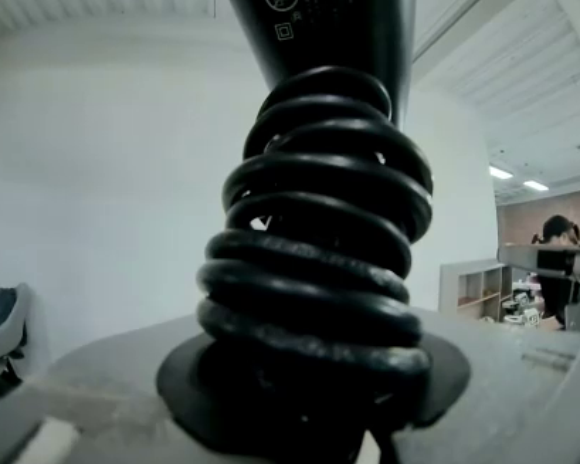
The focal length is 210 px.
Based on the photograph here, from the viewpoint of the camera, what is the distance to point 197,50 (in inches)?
36.47

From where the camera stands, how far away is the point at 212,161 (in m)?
0.974

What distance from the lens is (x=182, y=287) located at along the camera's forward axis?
3.114ft

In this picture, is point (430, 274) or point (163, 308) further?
point (430, 274)

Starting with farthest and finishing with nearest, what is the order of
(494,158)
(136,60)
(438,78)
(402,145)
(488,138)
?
(494,158), (488,138), (438,78), (136,60), (402,145)

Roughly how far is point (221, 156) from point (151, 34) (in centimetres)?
100.3

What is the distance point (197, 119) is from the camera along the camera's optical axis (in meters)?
0.950

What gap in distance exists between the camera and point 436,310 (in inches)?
49.04

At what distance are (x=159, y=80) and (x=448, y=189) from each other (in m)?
2.008

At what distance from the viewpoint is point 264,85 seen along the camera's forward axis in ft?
3.342

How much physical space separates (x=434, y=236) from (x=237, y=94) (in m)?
1.494

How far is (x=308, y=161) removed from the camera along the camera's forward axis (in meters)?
0.066

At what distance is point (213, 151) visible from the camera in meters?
0.973

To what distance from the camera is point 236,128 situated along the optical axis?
994mm

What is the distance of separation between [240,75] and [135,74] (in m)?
0.624

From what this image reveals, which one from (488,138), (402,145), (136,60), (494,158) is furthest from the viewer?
(494,158)

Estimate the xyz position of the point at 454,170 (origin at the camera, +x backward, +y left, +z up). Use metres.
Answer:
(-1.324, -1.253, 0.411)

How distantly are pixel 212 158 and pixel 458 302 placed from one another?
1.744 meters

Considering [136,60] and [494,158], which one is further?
[494,158]

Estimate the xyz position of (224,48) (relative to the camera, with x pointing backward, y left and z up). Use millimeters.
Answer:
(-960, 415, 1069)

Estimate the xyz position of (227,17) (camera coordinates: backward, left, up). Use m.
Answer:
(-0.950, 0.448, 1.383)

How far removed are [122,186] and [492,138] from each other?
10.873 feet

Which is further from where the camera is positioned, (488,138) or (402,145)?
(488,138)
